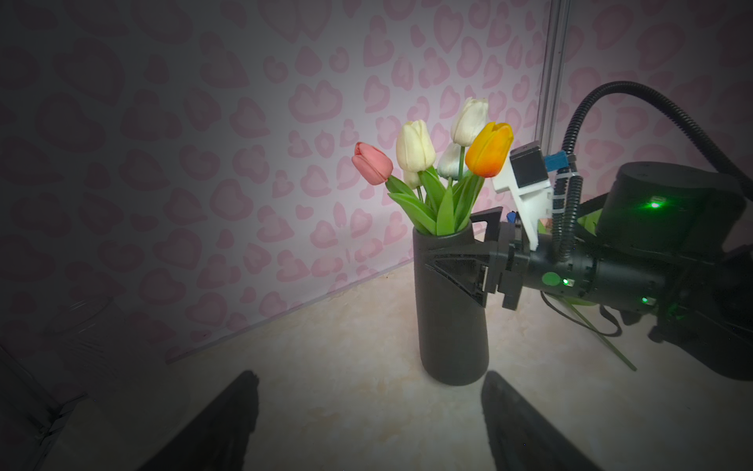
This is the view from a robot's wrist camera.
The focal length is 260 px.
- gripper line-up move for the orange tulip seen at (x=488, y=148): Right: 11 cm and up: 5 cm
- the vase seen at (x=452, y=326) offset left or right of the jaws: Right: 11 cm
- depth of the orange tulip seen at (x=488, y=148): 22 cm
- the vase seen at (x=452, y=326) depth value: 32 cm
